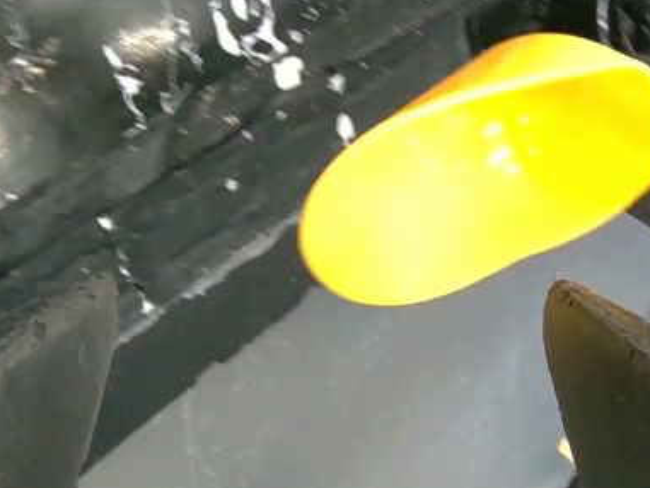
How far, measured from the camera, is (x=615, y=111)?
196 mm

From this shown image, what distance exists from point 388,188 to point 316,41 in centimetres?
30.8

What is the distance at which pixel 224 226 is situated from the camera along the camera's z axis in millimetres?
433

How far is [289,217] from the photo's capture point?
1.504 feet

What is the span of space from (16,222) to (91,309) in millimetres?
250

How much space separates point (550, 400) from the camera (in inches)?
27.82

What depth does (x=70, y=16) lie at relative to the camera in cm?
34.8

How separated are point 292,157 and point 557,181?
10.26 inches

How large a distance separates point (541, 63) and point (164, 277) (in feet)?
0.968

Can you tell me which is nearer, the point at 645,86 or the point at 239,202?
the point at 645,86

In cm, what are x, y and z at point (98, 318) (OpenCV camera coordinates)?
(-4.3, 1.4, 14.1)

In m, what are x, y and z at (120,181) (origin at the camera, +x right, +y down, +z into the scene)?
(-0.108, -0.033, 0.388)

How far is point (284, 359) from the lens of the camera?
0.479 metres

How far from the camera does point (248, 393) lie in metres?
0.466

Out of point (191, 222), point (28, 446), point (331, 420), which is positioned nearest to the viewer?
point (28, 446)

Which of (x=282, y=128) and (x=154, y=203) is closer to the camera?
(x=154, y=203)

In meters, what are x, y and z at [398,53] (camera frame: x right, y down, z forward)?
(0.050, -0.129, 0.493)

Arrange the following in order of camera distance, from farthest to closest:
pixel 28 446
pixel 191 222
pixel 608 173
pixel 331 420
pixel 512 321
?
pixel 512 321, pixel 331 420, pixel 191 222, pixel 608 173, pixel 28 446

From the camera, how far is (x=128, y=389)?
411 millimetres

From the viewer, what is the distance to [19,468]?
10.8cm

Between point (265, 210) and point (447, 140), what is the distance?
0.274m

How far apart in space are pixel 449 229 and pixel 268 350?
0.990 ft
